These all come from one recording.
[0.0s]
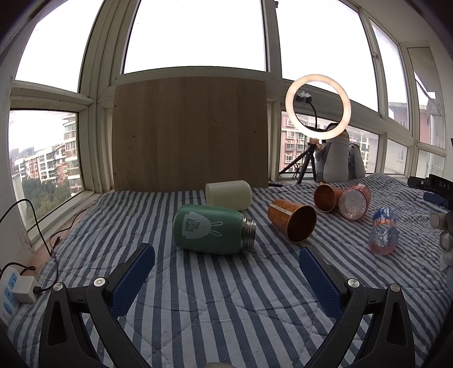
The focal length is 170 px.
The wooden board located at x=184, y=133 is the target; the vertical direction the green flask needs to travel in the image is up.
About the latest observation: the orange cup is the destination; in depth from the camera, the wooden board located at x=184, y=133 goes closer
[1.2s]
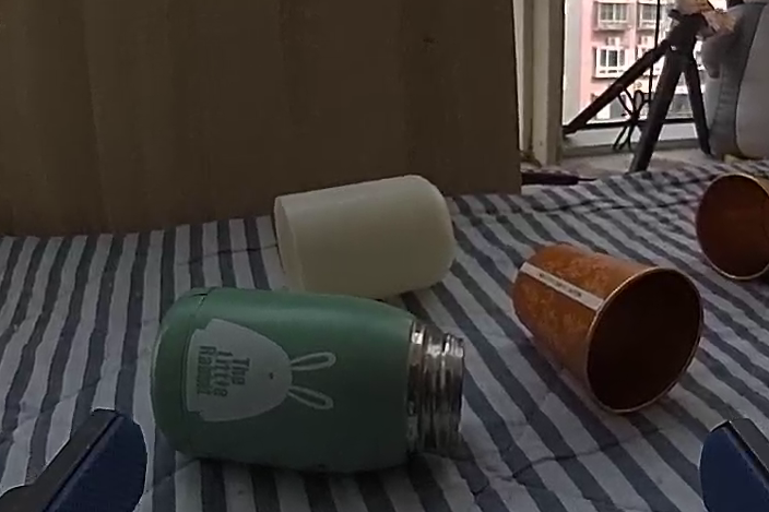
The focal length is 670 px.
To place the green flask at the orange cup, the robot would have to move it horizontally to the right in the image.
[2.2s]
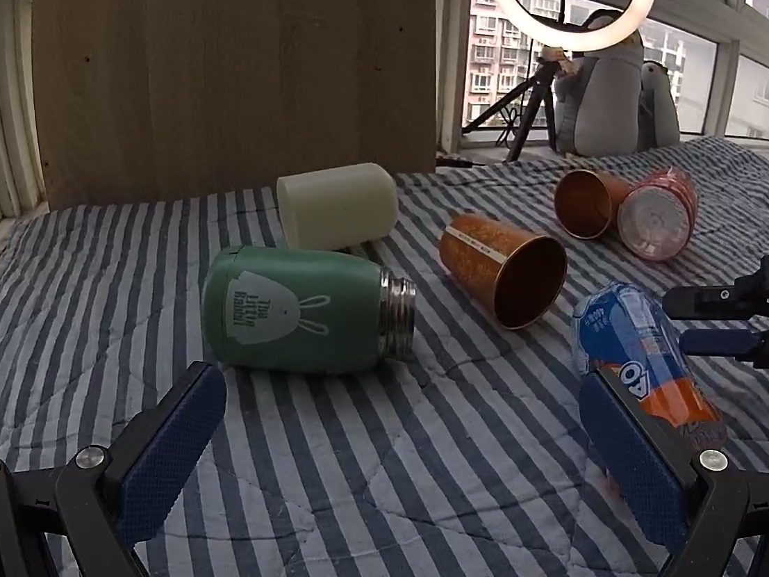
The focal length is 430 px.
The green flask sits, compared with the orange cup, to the left in the photo.
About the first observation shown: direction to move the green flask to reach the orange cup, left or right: right
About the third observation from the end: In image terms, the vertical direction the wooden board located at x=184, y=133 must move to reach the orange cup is down.
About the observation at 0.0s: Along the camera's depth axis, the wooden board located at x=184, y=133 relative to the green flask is farther.
